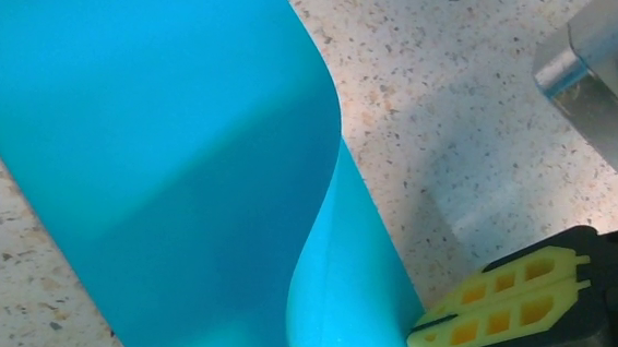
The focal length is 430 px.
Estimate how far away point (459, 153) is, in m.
0.176
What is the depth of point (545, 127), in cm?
19.7
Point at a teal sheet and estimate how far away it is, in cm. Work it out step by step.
Location: (154, 97)
Opposite edges: (55, 240), (323, 64)
Apparent size = √((323 - 55)² + (240 - 64)²) = 321 px
Real size ≈ 10.4 cm
Distance = focal length × real size / apparent size = 430 × 10.4 / 321 = 13.9 cm
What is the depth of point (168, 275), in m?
0.130
